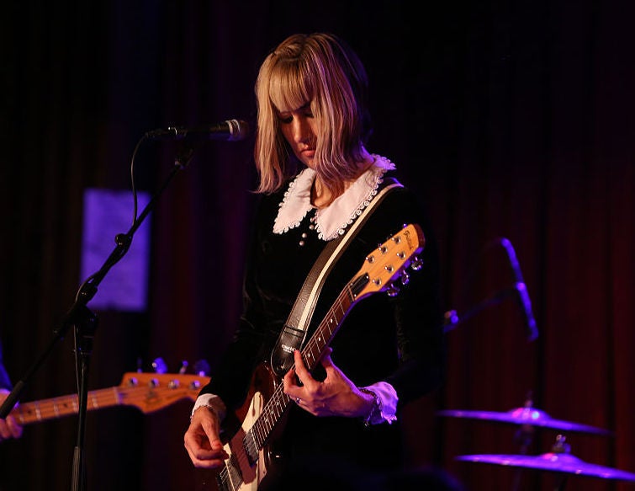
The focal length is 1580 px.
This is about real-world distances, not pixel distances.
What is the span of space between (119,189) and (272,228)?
4401 millimetres

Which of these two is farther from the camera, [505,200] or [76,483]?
[505,200]

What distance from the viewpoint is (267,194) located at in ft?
17.2

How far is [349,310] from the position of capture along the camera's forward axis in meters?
3.94

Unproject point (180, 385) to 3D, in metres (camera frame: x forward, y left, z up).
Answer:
(6.58, 0.57, -0.58)

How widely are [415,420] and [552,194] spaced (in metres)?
1.60

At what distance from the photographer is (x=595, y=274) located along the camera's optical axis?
8.14m

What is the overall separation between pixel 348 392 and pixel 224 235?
5.47 metres

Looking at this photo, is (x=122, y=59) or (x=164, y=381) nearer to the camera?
(x=164, y=381)

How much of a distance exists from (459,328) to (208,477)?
4.36 meters

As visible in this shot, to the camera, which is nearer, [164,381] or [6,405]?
[6,405]

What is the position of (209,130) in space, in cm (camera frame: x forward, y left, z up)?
(473, 32, 34)

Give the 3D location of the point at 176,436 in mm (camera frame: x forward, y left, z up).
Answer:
(8969, 801, -1082)

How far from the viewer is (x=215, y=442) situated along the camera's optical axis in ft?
14.8

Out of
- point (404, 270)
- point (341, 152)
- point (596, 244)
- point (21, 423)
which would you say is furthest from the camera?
point (596, 244)

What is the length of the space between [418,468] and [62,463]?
24.0ft

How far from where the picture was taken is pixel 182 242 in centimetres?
898

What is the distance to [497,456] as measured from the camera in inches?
235

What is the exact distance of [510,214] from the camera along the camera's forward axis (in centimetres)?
880

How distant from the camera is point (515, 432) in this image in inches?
339

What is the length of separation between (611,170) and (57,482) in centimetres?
351

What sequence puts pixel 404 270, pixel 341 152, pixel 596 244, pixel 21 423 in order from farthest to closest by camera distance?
pixel 596 244
pixel 21 423
pixel 341 152
pixel 404 270

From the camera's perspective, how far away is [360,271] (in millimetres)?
3943
